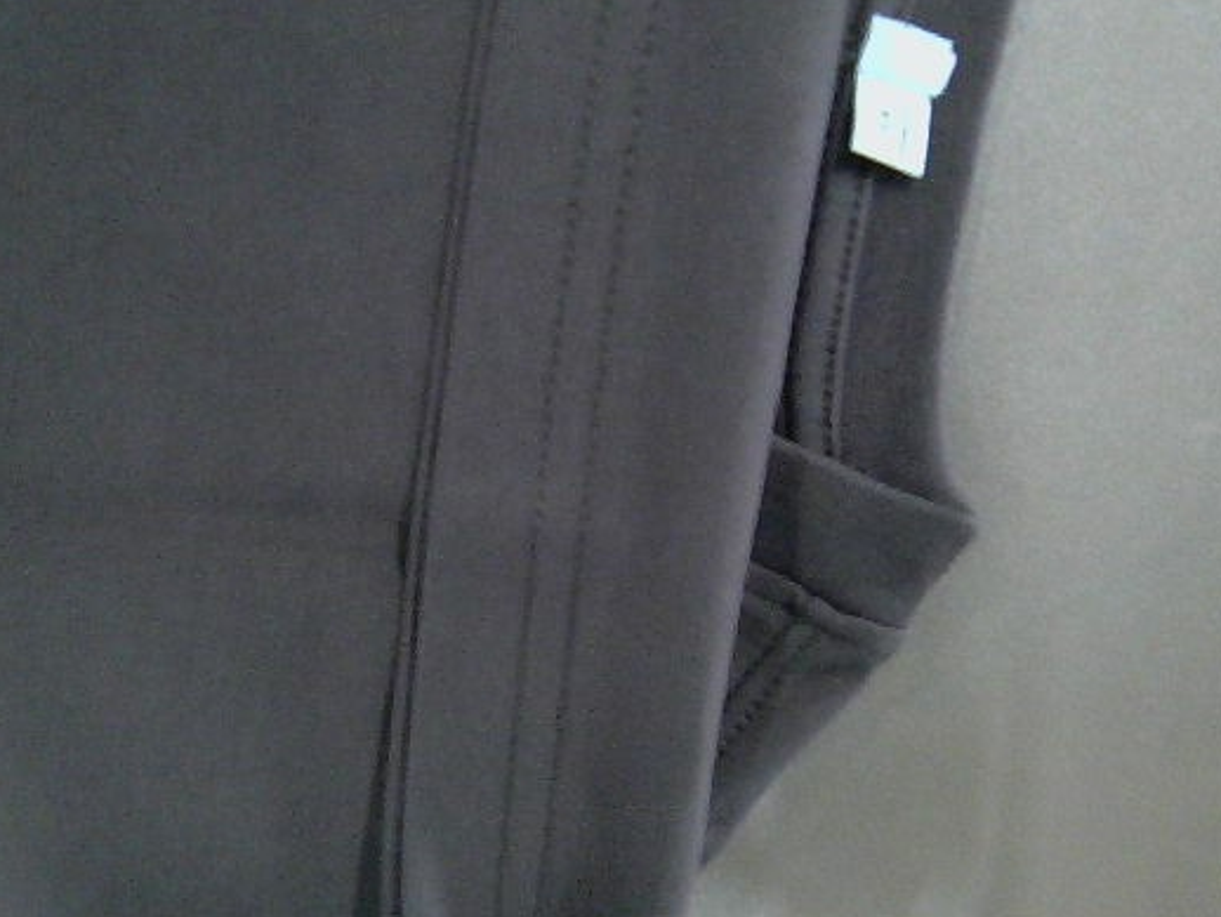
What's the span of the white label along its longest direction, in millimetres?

19 millimetres.

